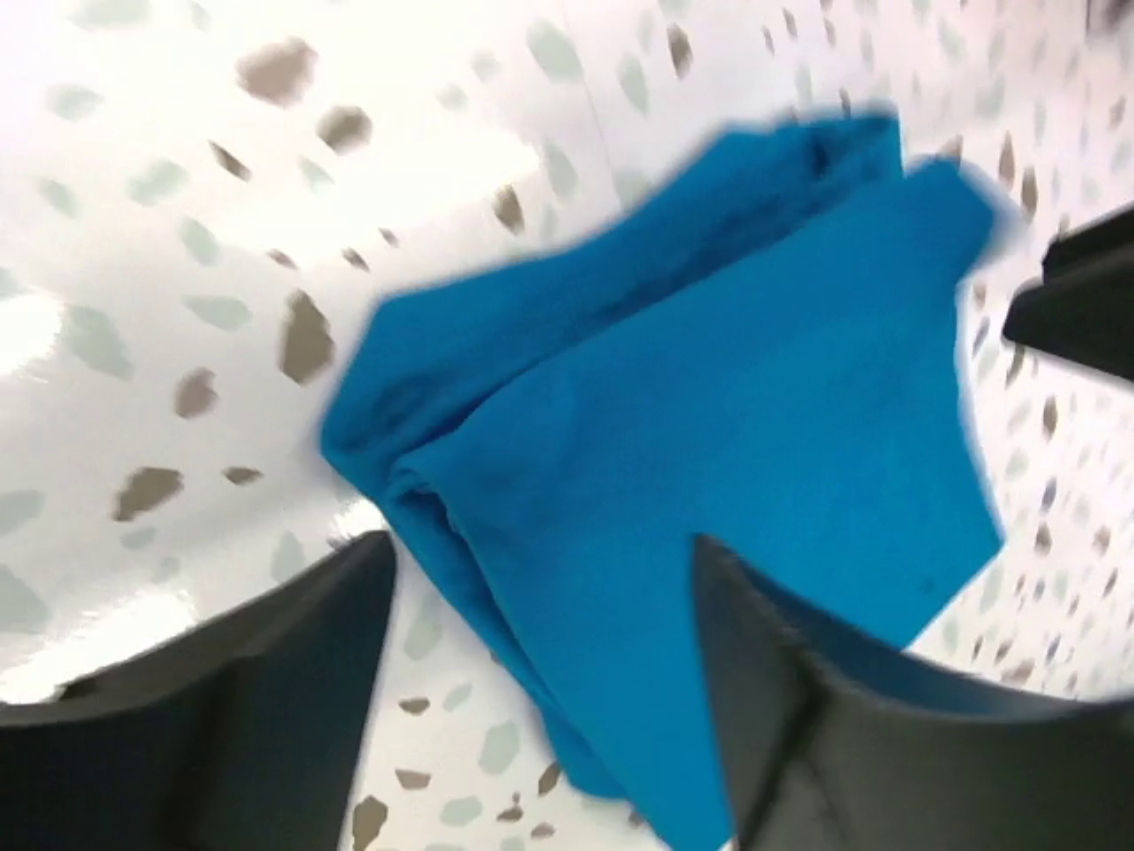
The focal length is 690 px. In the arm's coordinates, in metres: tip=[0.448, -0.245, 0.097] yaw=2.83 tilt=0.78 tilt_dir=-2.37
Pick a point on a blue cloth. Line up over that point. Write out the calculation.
Blue cloth: pixel (727, 367)
Where the gripper would land: (487, 502)
Error right in the picture ≈ 0.081 m
Error up in the picture ≈ 0.032 m
Picture right, in the arm's axes = (cos(yaw), sin(yaw)) = (cos(2.83), sin(2.83)) = (-0.952, 0.307)
Picture up, in the arm's axes = (-sin(yaw), cos(yaw)) = (-0.307, -0.952)
Move = error right × picture right + error up × picture up = 0.081 × (-0.952, 0.307) + 0.032 × (-0.307, -0.952) = (-0.087, -0.006) m
New position = tip + move = (0.448, -0.245) + (-0.087, -0.006) = (0.361, -0.251) m
Length of the move = √((-0.087)² + (-0.006)²) = 0.087 m
Already lined up (within 0.02 m)? 0.087 ≥ 0.02, so no
